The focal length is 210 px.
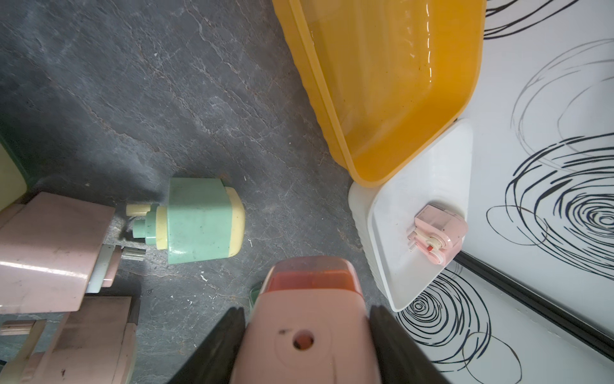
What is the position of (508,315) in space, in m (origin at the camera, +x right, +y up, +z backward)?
(0.569, -0.316, -0.595)

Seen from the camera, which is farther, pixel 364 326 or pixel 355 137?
pixel 355 137

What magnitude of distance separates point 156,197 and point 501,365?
2.706 feet

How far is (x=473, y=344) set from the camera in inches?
22.90

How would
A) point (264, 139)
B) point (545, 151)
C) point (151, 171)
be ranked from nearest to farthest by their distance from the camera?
point (151, 171) < point (264, 139) < point (545, 151)

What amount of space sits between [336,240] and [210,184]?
0.833 feet

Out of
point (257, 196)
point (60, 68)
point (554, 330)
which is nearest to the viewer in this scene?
point (60, 68)

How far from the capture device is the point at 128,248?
0.218 meters

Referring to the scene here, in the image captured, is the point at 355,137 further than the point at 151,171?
Yes

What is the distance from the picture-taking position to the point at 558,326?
0.535m

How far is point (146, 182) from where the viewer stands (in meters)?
0.218

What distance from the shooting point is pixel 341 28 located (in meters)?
0.255

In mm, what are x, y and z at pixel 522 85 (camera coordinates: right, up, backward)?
(376, 175, -369)

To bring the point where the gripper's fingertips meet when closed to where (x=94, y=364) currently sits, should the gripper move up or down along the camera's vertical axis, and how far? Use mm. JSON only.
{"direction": "down", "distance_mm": 85}

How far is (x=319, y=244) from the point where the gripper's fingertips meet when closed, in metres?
0.289

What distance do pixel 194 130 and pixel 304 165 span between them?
0.470 ft

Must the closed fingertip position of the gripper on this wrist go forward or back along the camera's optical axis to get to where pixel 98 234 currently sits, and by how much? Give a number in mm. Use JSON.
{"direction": "forward", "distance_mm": 73}

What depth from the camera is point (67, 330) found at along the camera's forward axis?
0.627 ft

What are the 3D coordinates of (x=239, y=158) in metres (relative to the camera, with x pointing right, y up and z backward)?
(-0.077, 0.040, -0.255)

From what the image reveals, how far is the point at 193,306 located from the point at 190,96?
256mm

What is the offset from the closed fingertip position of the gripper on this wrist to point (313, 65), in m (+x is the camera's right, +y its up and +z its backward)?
(0.008, 0.156, -0.093)

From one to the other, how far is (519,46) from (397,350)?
49.9 centimetres

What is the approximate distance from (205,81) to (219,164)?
0.081m

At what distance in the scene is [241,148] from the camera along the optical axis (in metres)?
0.252

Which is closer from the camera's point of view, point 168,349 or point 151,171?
point 151,171

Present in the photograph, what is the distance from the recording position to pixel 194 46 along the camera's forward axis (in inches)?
7.77

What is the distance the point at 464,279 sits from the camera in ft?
2.281
